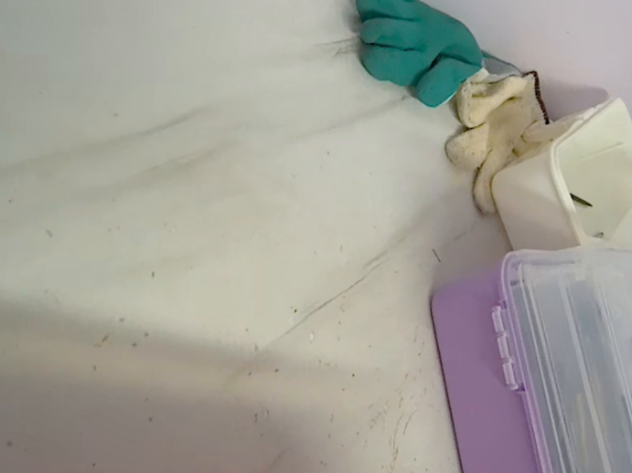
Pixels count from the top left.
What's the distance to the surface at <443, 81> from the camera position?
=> 52 centimeters.
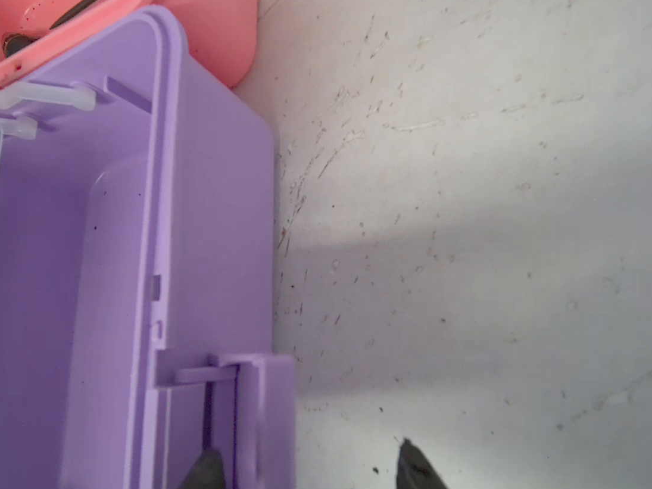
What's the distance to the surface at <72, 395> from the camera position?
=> 22 centimeters.
